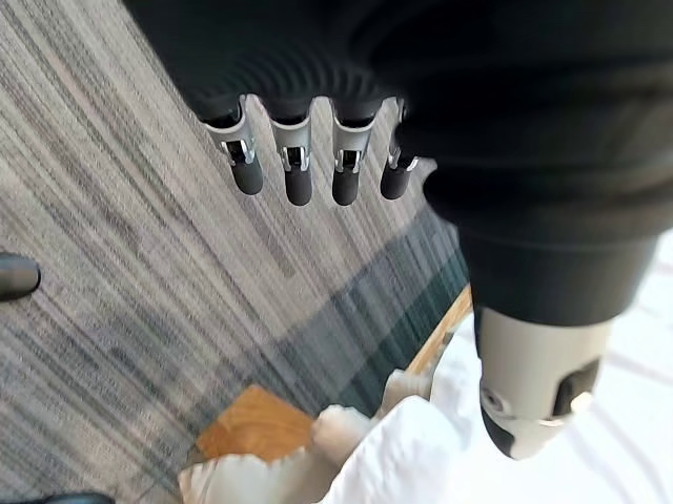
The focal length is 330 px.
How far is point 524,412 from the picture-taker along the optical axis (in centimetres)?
7.9

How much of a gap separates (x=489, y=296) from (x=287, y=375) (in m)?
0.706

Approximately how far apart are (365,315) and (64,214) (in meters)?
0.623

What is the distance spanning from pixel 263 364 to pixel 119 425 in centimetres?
25.5

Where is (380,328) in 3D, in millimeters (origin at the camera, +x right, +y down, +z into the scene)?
(96, 152, 876)

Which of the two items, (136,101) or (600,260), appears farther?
(136,101)

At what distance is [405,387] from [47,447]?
54.7cm

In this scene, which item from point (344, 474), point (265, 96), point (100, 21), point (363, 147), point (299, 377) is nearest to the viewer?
point (265, 96)

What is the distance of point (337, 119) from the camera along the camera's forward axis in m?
0.138

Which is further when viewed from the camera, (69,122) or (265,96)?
(69,122)

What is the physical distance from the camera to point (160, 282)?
0.574m

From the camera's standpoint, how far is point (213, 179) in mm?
620

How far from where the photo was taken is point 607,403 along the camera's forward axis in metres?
0.288

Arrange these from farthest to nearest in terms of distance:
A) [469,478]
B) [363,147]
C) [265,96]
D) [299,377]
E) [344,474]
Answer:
[299,377] → [344,474] → [469,478] → [363,147] → [265,96]

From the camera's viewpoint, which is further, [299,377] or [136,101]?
[299,377]

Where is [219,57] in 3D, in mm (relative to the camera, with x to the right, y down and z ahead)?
(-25, -44, 67)

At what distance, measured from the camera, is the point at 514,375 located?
0.075m

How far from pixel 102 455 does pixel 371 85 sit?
0.699 m

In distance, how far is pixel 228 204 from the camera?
637 millimetres

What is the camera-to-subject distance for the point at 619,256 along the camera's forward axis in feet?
0.175

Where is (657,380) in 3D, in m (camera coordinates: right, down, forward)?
(0.285, 0.100, 0.299)

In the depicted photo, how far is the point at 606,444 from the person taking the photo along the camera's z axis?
0.853ft

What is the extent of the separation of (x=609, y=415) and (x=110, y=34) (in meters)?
0.814
